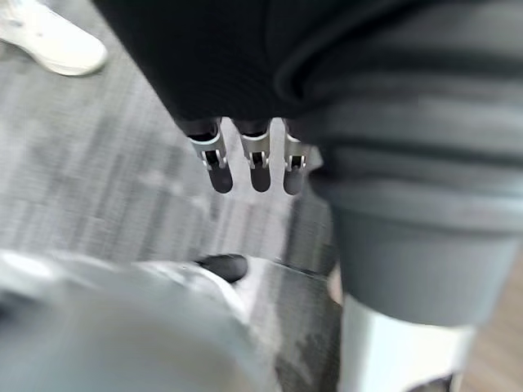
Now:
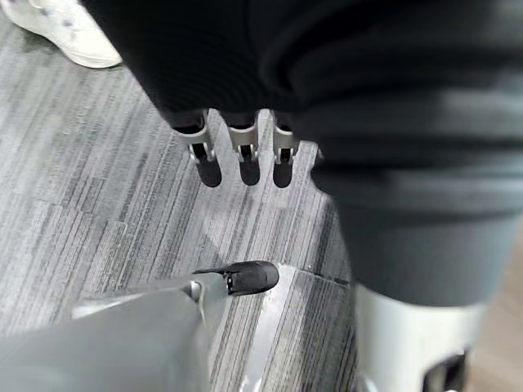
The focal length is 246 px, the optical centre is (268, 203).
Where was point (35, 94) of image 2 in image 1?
[13, 99]
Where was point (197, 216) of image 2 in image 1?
[172, 212]
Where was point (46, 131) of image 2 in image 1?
[24, 134]
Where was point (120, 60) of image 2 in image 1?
[95, 67]
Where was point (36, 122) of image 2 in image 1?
[13, 126]
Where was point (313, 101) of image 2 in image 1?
on the gripper
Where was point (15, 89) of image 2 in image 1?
out of view
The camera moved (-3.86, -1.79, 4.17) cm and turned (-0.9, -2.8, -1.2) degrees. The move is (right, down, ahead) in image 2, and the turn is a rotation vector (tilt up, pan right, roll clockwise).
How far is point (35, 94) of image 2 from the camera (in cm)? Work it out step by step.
Match in image 1: (13, 99)
Lens distortion: small
With the camera's turn undone = (13, 99) rotated by (0.9, 2.8, 1.2) degrees = (37, 94)
Shift in x = 37 - 35 = 2 px, too small to triangulate
Depth by eye: about 48.8 cm
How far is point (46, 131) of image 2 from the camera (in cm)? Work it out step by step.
Match in image 1: (24, 134)
Lens distortion: small
With the camera's turn undone = (24, 134) rotated by (0.9, 2.8, 1.2) degrees = (47, 128)
Shift in y = 128 - 131 = -3 px, too small to triangulate
Depth by eye: about 48.4 cm
